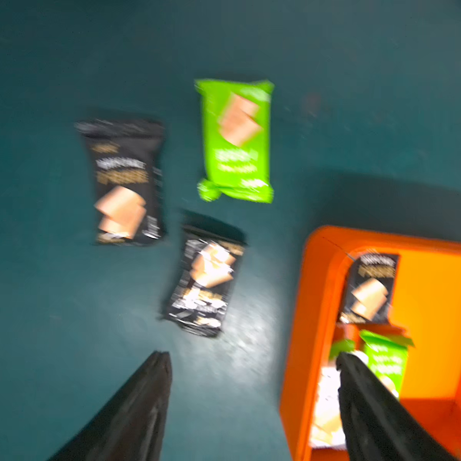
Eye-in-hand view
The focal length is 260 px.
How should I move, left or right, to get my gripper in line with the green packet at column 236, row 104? That's left.
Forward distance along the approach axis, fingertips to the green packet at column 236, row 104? 0.13 m more.
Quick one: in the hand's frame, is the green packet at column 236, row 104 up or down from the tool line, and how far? It's 0.08 m up in the gripper's frame.
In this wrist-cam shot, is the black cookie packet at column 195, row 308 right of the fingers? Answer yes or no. No
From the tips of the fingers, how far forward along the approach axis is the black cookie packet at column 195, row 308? 0.08 m along the approach axis.
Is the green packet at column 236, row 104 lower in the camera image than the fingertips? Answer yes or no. No.
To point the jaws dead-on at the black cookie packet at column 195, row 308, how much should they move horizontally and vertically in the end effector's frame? Go 0.05 m left and 0.05 m down.
